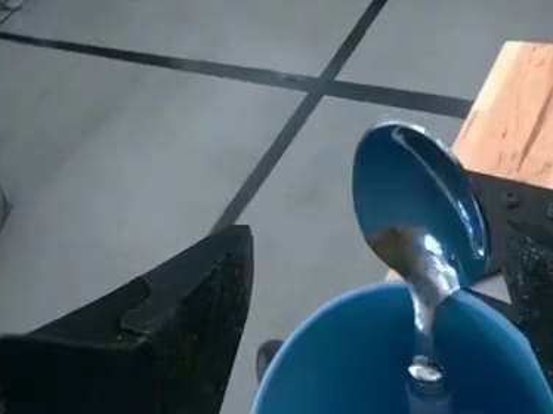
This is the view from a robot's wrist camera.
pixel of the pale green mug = Not in view.
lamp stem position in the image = Not in this picture.
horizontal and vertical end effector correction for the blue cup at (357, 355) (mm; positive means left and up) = 5, -52
